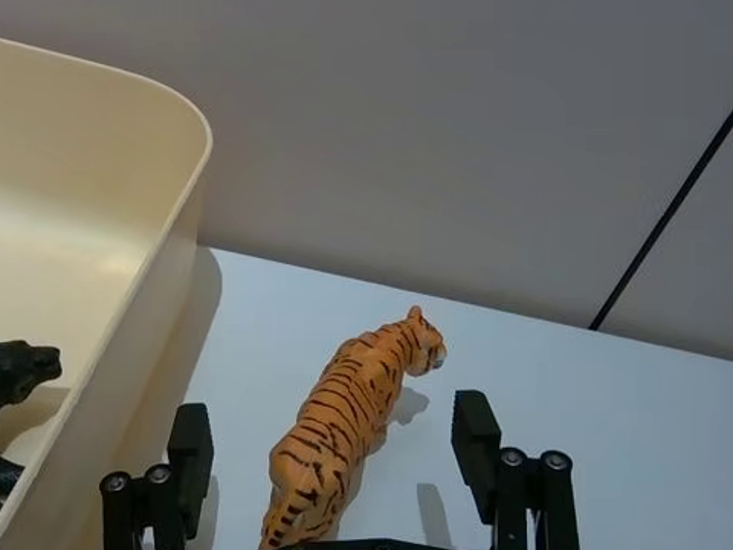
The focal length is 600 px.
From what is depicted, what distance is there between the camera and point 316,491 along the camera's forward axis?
156mm

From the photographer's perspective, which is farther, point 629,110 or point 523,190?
point 523,190

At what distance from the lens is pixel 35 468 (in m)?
0.115

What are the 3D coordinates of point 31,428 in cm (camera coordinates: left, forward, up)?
(11.6, 19.7, -5.3)

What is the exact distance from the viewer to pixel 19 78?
231 mm

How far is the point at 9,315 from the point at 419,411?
169 mm

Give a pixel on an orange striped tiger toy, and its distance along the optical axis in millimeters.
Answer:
[345,413], 174 millimeters

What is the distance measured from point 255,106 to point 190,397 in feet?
0.399

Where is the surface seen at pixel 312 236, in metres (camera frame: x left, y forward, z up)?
(0.026, 0.290, 0.019)

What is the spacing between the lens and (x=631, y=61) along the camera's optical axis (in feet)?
0.763

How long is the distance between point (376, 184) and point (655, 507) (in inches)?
6.86

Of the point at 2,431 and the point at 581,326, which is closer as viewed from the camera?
the point at 2,431

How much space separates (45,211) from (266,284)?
10.4 cm

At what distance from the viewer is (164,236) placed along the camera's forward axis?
0.551 ft

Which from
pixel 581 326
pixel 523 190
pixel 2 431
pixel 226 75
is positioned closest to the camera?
pixel 2 431

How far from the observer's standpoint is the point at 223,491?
202 millimetres

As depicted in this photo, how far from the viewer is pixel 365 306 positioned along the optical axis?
11.24 inches

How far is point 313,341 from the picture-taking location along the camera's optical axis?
0.856 ft
